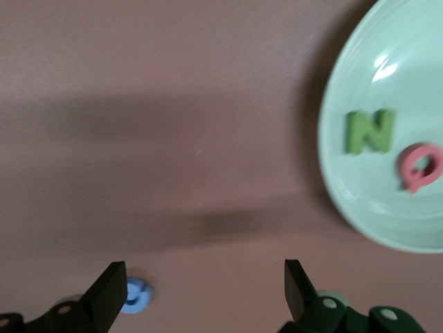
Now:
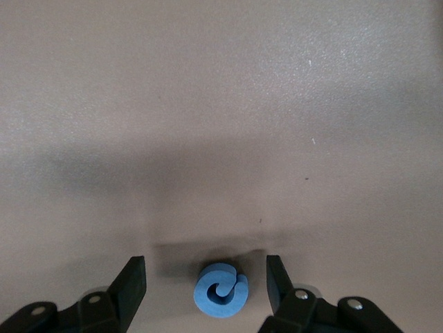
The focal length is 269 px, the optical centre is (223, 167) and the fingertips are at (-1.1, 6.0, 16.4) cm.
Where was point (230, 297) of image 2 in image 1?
[138, 300]
